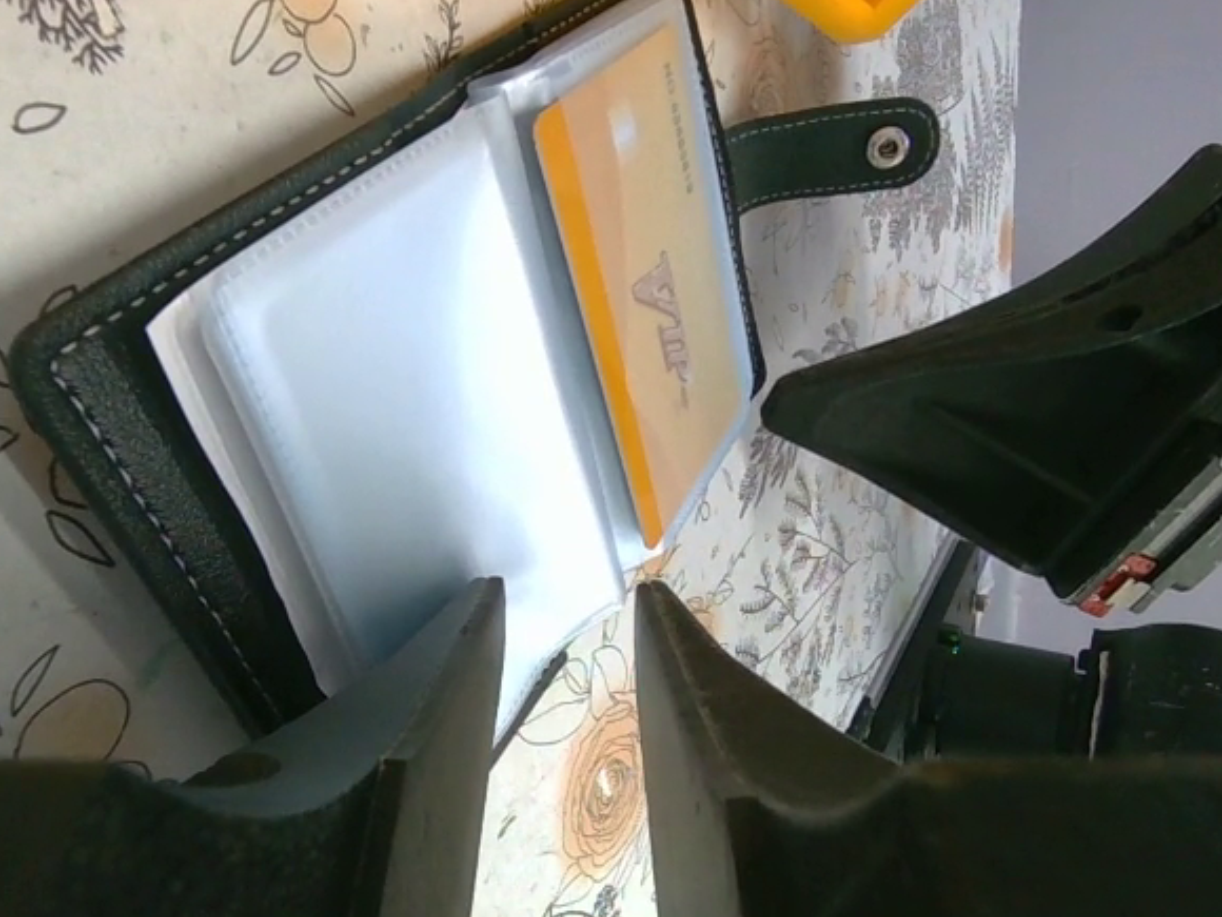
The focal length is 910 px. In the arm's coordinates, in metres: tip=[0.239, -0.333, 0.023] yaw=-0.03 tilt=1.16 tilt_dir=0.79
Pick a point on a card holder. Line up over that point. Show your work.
Card holder: at (89, 378)
Spot straight below the gripper: (533, 589)
Gap right in the picture: about -0.073 m
Gap up in the picture: about 0.037 m
Picture right, in the arm's axes = (cos(yaw), sin(yaw)) = (cos(-0.03), sin(-0.03)) = (1.000, -0.030)
Picture up, in the arm's axes = (-sin(yaw), cos(yaw)) = (0.030, 1.000)
Move = gap right * picture right + gap up * picture up = -0.073 * (1.000, -0.030) + 0.037 * (0.030, 1.000) = (-0.072, 0.039) m
New position = tip + move = (0.239, -0.333) + (-0.072, 0.039) = (0.167, -0.294) m
Distance to move = sqrt((-0.072)^2 + 0.039^2) = 0.082 m
Lined up already (within 0.02 m)? 0.082 >= 0.02, so no
